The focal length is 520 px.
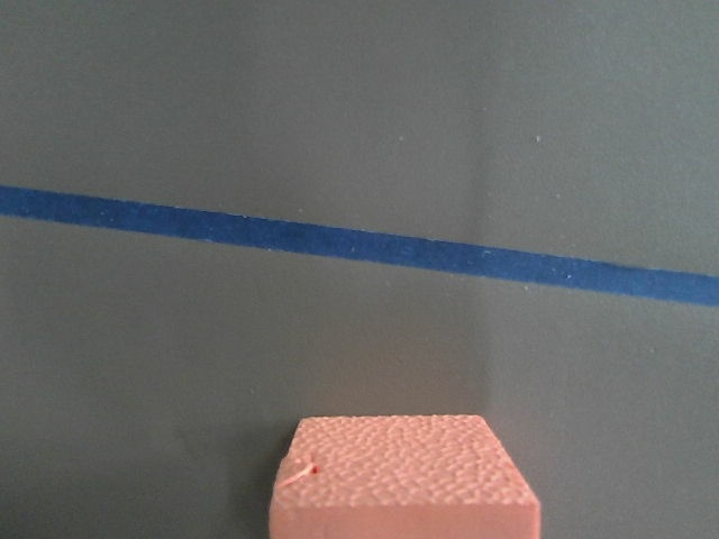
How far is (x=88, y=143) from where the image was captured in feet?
0.568

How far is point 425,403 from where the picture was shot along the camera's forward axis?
0.176 meters

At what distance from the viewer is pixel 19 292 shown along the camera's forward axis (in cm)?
17.5

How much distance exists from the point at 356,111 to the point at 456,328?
3.12 inches

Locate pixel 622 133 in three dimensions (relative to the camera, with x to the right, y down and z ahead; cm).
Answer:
(8.7, -4.6, 17.1)

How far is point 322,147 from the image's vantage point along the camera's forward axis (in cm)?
17.3

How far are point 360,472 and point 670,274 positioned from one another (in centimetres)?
12.1

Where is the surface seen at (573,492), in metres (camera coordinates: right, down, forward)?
(0.073, 0.075, 0.176)

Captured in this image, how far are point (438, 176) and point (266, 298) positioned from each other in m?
0.070

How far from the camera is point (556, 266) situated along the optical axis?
172 mm

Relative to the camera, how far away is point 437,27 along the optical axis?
17.0 centimetres

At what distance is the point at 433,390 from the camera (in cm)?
17.6

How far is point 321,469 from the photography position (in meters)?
0.134

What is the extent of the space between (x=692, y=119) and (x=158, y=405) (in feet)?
0.660

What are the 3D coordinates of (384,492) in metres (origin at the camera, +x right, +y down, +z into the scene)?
(0.006, 0.052, 0.123)

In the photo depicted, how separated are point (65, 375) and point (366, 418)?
0.102 metres

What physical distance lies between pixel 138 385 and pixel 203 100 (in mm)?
98

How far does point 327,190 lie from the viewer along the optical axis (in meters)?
0.173
